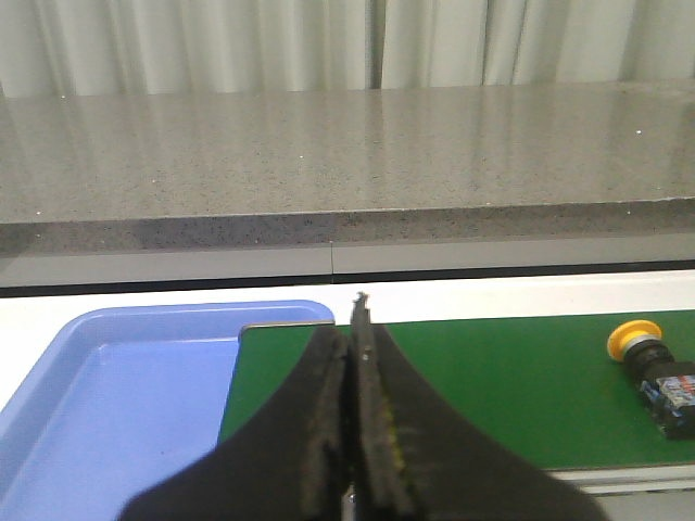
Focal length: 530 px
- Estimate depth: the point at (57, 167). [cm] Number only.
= 73.6
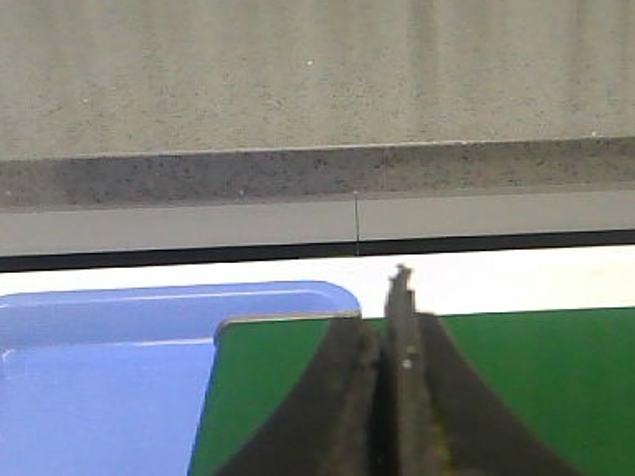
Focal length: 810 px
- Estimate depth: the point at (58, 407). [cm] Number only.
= 50.8
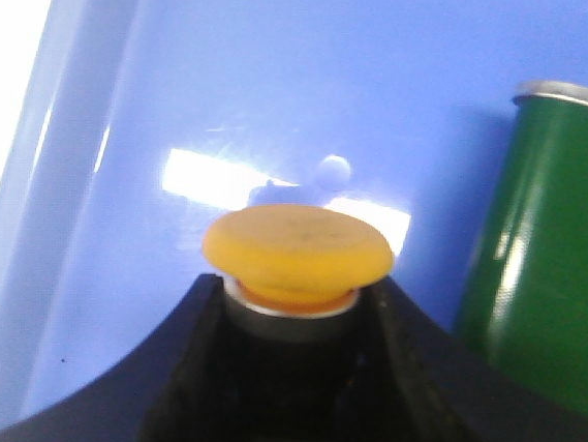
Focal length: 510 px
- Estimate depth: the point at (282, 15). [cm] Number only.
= 22.6
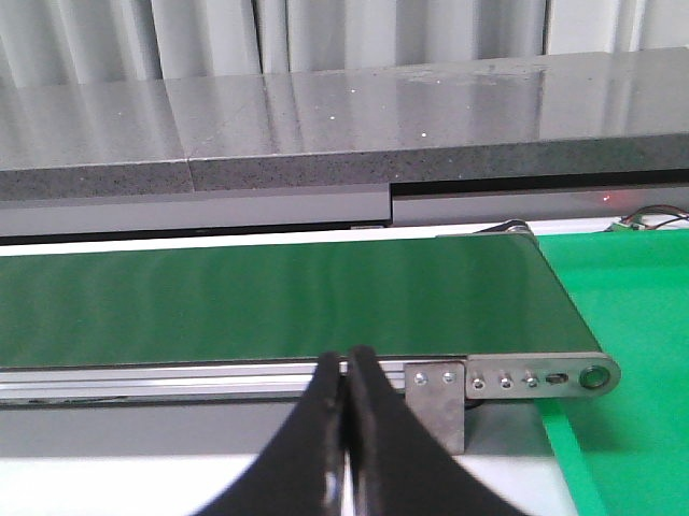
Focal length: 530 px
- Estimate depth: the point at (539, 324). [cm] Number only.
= 31.1
